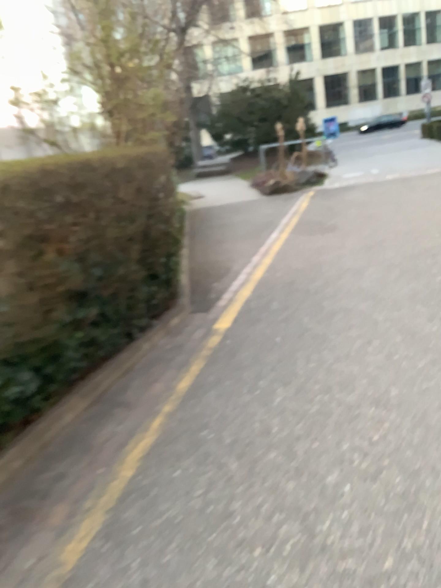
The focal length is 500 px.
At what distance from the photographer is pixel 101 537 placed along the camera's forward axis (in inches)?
77.6

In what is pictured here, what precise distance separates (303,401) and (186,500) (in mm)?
918

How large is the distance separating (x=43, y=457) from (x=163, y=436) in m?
0.63

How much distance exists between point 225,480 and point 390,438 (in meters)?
0.78

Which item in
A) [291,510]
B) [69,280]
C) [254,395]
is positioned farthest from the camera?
[69,280]

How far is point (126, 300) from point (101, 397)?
0.83 m

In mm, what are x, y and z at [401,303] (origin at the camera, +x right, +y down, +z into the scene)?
(1436, 123, 3900)

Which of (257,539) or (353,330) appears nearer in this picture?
(257,539)

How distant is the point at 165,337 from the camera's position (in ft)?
13.4

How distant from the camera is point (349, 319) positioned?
3799mm

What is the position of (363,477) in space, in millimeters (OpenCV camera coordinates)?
(593, 787, 2051)

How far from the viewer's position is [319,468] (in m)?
2.15

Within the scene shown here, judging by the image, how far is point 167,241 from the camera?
4.44 m

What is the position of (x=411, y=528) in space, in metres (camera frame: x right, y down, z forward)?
(0.68, 0.86, 1.76)

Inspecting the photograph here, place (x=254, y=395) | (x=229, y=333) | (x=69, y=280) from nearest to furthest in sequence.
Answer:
(x=254, y=395) < (x=69, y=280) < (x=229, y=333)

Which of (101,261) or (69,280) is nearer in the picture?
(69,280)

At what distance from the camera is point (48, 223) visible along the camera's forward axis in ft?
9.02

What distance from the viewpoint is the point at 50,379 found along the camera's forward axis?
2.90 metres

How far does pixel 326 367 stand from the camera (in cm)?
310

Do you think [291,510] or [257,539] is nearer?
[257,539]

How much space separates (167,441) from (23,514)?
2.43 ft

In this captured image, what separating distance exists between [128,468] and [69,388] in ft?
3.06

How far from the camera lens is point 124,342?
3.77 metres
